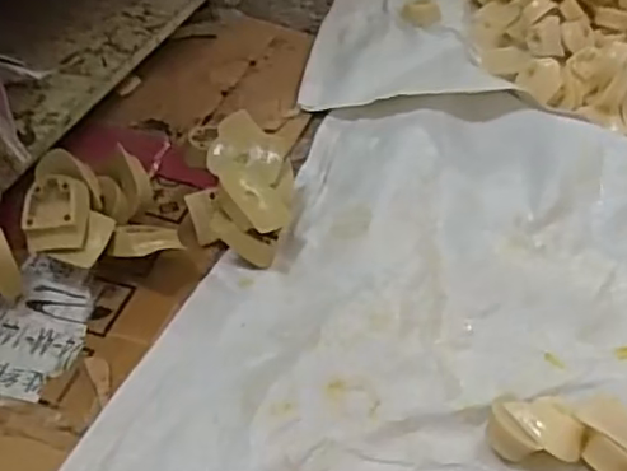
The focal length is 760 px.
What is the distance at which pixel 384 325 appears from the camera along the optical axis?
500mm

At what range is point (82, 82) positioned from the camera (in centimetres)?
63.4

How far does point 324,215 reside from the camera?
1.924ft

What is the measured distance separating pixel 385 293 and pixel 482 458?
130 mm

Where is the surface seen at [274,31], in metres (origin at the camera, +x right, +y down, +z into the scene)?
(-0.040, -0.211, 0.801)

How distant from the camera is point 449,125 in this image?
673 mm

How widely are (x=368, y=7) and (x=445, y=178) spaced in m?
0.310

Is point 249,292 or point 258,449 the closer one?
point 258,449

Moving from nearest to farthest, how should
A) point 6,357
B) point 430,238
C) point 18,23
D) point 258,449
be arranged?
point 258,449 → point 6,357 → point 430,238 → point 18,23

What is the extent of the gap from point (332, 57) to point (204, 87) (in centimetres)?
13.6

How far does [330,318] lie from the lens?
503 millimetres

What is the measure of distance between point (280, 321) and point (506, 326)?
0.516 ft

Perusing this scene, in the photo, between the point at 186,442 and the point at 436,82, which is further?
the point at 436,82

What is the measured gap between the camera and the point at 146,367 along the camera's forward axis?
0.490 meters

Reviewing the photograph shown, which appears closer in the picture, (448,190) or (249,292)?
(249,292)

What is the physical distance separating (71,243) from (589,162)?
1.307ft

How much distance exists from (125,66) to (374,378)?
0.353 meters

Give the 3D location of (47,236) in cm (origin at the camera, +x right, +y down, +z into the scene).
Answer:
(-17.6, 0.1, 51.6)

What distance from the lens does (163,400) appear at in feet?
1.554

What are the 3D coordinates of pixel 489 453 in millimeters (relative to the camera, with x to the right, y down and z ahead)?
(107, 133, 447)

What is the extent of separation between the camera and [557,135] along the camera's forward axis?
636 millimetres

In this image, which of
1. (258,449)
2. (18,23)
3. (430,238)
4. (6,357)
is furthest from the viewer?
(18,23)

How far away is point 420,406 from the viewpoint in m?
0.465
